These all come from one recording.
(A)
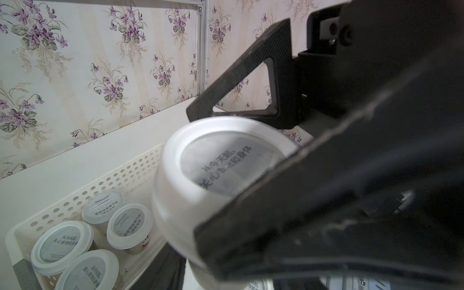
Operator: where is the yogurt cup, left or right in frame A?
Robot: Left.
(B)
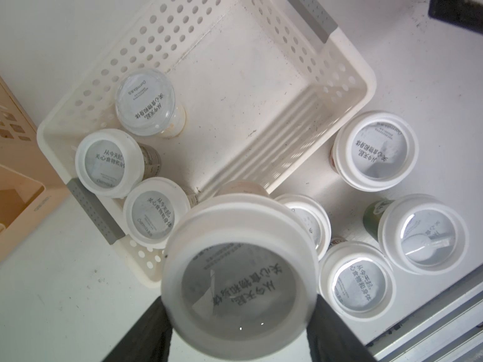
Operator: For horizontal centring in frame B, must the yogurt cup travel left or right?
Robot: Right.
